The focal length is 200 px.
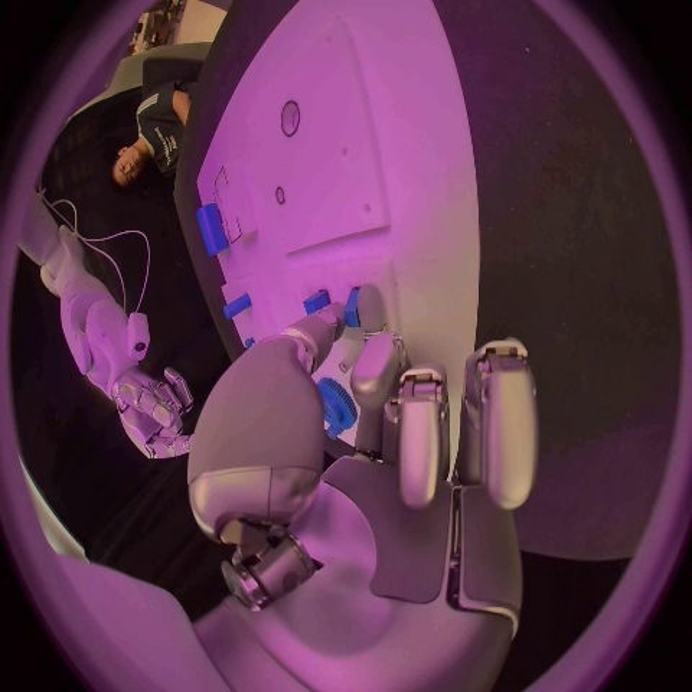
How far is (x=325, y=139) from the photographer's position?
0.326 feet

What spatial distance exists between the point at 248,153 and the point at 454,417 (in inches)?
10.65

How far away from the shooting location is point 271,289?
0.218 meters

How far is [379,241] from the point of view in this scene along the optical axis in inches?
4.67

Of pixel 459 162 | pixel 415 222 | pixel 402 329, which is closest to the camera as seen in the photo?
pixel 459 162

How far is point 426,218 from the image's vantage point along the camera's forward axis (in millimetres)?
96

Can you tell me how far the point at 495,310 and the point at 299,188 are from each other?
0.150m

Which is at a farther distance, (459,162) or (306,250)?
(306,250)

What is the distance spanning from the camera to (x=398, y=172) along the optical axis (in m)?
0.091

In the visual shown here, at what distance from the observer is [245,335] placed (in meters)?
0.324

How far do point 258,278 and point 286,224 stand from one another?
0.096 m

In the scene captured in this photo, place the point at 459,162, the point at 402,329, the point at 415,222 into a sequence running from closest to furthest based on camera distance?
the point at 459,162
the point at 415,222
the point at 402,329

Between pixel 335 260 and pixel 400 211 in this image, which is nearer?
pixel 400 211

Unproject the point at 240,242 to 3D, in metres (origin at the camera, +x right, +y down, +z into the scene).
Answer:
(-0.144, -0.108, 0.221)

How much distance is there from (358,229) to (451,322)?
7.6 centimetres

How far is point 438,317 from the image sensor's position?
0.387ft

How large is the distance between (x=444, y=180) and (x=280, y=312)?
201 mm

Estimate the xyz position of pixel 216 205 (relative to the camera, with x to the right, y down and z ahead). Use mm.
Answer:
(-182, -155, 207)

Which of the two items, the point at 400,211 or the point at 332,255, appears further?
the point at 332,255

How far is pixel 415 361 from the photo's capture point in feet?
0.469

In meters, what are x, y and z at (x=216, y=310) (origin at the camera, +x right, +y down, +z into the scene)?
(-0.346, -0.074, 0.441)

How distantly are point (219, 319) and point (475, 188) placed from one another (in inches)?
22.00

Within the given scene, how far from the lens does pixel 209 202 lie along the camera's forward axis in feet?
0.750
